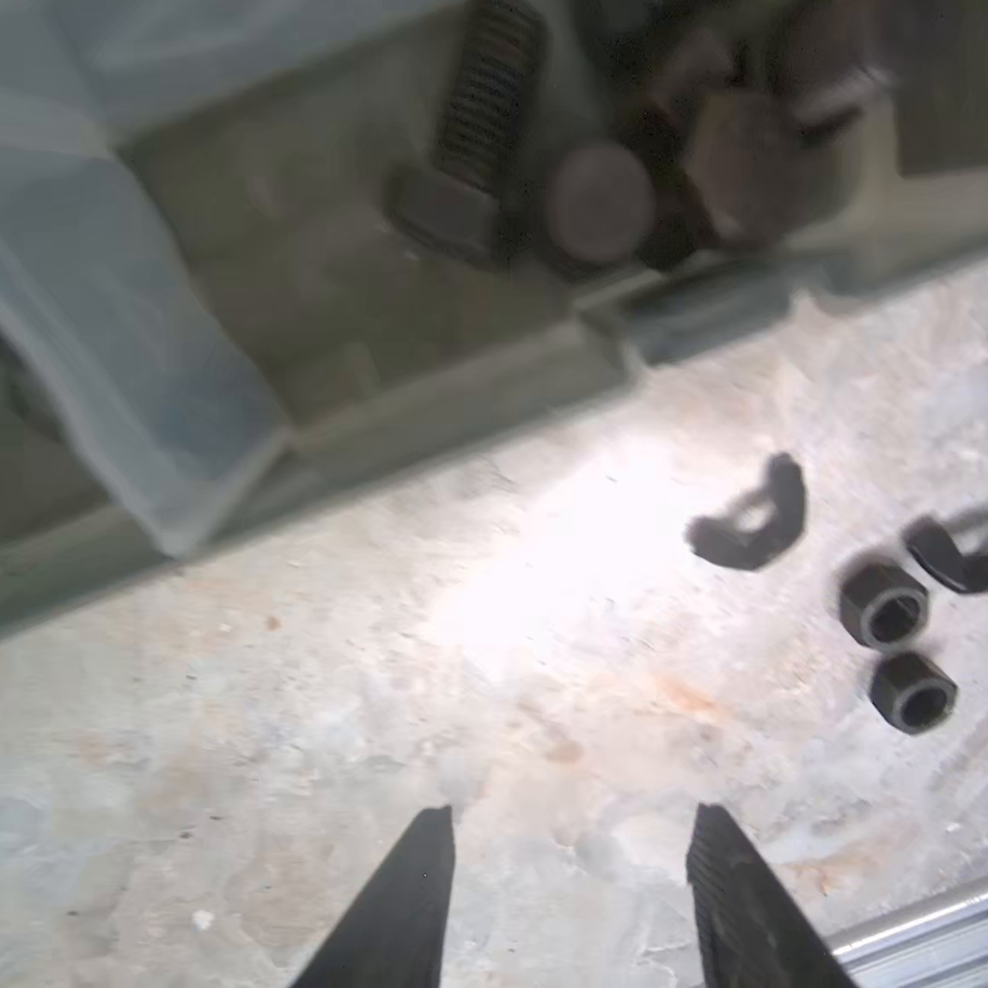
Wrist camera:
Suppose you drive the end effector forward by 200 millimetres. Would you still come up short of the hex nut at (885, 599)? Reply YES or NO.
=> NO
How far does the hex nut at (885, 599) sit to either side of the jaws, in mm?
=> Roughly 89 millimetres right.
